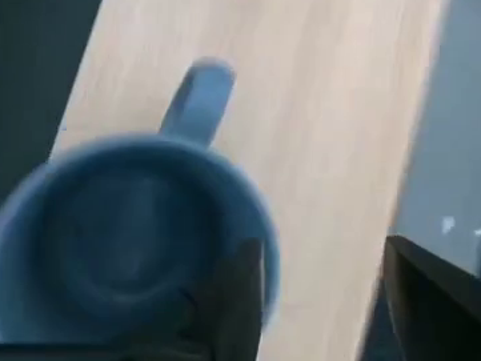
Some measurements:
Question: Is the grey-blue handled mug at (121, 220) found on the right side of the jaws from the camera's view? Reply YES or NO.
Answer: NO

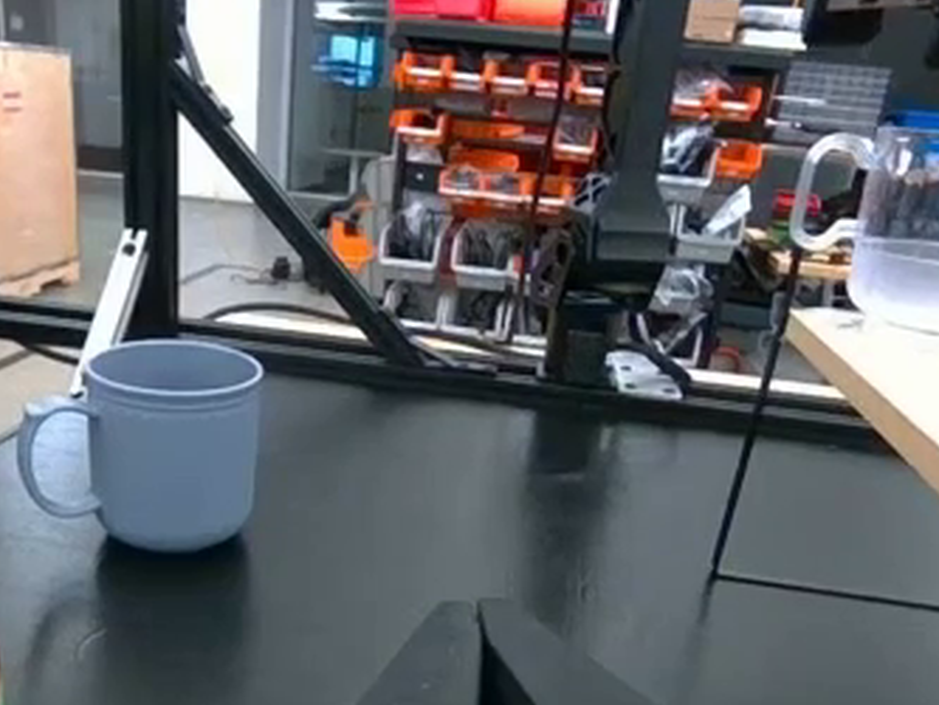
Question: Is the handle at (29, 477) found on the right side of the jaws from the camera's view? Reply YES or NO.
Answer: NO

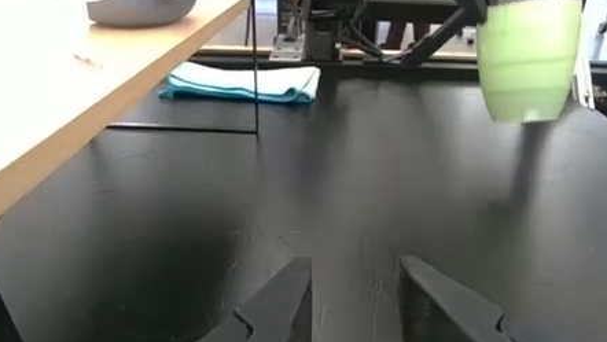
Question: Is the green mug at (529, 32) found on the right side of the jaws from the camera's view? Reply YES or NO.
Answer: YES

